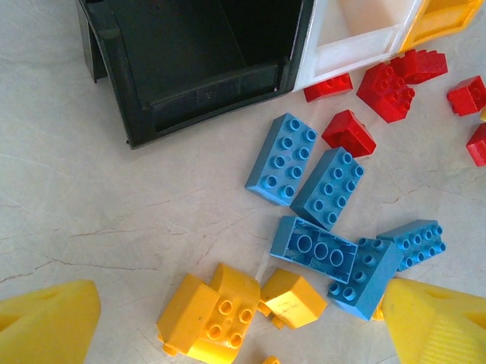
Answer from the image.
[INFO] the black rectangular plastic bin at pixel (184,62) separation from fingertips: 17.5 cm.
